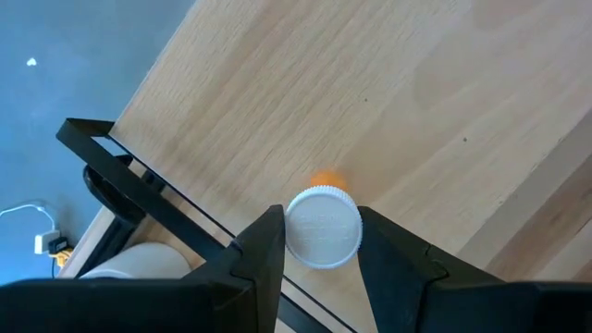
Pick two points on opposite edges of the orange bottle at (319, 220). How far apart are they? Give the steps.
True size ≈ 2.4 cm
Opposite edges: (285, 220), (361, 220)
Size in the image = 361 − 285 = 76 px
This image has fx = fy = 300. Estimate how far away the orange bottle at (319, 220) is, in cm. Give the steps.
Distance = focal length × true size ÷ size in the image = 300 × 2.4 ÷ 76 = 9.5 cm
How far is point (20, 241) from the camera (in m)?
1.31
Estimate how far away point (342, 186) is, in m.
0.16
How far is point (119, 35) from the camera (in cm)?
116.8
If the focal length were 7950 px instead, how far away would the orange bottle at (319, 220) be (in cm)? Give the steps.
Distance = focal length × true size ÷ size in the image = 7950 × 2.4 ÷ 76 = 251.1 cm
